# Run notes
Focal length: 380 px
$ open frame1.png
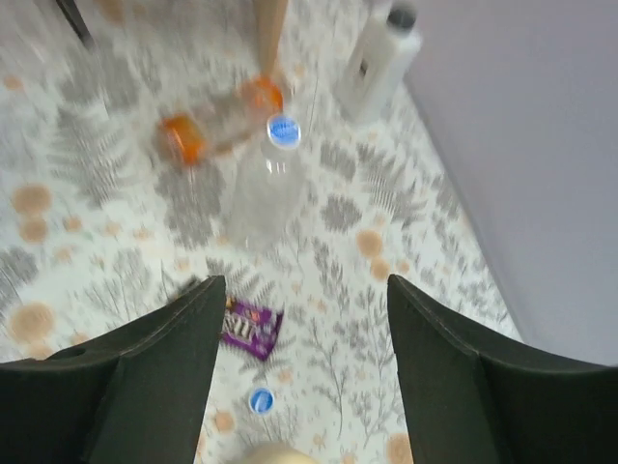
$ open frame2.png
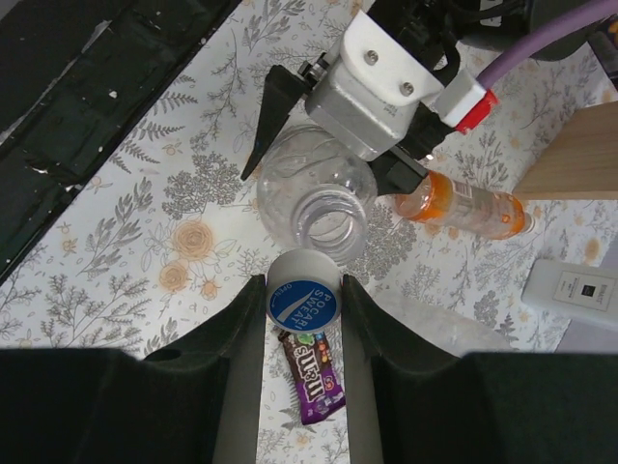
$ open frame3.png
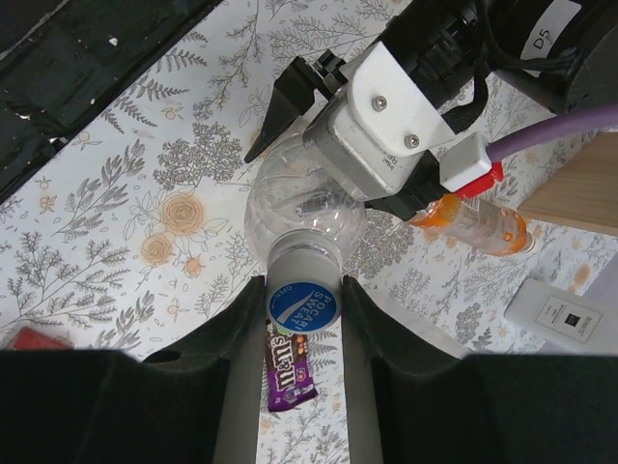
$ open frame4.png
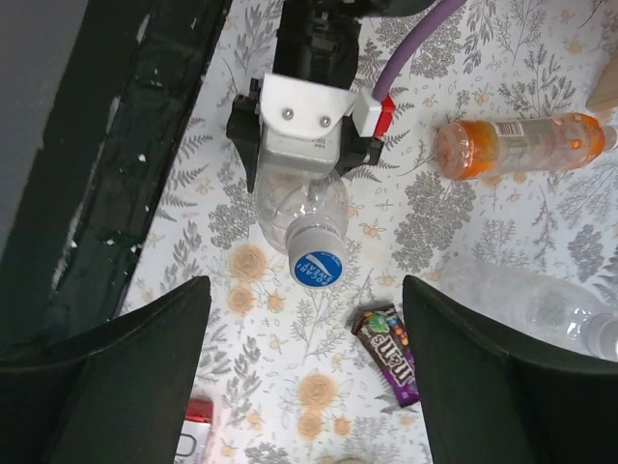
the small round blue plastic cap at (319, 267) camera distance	192 millimeters.
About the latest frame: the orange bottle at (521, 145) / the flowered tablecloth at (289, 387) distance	366 millimeters.
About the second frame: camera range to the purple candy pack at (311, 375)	436 millimeters.
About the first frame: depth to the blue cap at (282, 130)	310 millimeters.
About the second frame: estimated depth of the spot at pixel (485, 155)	536 millimeters.
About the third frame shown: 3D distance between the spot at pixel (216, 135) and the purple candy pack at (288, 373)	271 millimeters.
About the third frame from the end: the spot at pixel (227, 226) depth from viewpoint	400 millimeters.
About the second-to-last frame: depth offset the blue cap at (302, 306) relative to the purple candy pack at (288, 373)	-298 millimeters.
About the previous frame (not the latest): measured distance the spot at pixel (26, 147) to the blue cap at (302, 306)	299 millimeters.
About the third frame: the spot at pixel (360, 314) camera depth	102 millimeters.
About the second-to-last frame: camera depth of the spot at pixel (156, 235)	359 millimeters.
